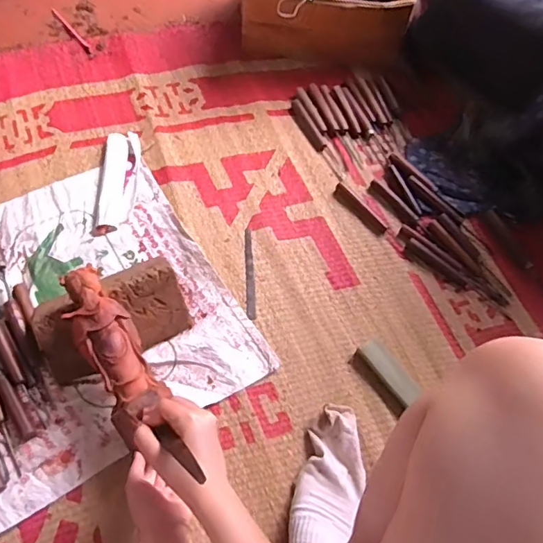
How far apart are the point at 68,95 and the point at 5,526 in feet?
2.467

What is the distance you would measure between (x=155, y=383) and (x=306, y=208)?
41.4cm

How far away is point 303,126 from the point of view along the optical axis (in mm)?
973

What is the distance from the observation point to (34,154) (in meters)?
0.902

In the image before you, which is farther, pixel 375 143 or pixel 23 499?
pixel 375 143

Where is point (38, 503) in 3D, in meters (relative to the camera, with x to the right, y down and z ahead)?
(-0.303, 0.301, 0.643)

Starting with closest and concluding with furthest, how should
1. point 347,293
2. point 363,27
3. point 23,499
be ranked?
1. point 23,499
2. point 347,293
3. point 363,27

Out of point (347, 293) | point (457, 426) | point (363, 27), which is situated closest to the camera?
point (457, 426)

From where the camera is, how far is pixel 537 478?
35.4 cm

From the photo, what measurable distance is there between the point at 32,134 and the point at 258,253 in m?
0.481

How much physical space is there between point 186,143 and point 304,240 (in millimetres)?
294

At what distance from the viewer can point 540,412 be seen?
36.4 centimetres

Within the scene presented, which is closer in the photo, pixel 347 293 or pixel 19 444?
pixel 19 444

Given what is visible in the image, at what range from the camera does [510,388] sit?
38.1cm

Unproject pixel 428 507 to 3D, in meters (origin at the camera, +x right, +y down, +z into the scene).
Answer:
(0.119, 0.180, 0.391)

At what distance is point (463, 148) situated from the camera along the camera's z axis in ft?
3.118

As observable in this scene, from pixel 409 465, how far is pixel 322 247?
1.628 ft

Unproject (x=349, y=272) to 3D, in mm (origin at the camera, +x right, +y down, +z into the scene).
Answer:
(127, 2, 846)

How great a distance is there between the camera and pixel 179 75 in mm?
1013

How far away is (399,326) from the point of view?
810 mm

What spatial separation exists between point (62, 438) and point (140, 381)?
0.152m

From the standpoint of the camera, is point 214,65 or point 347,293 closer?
point 347,293

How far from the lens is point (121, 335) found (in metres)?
0.661
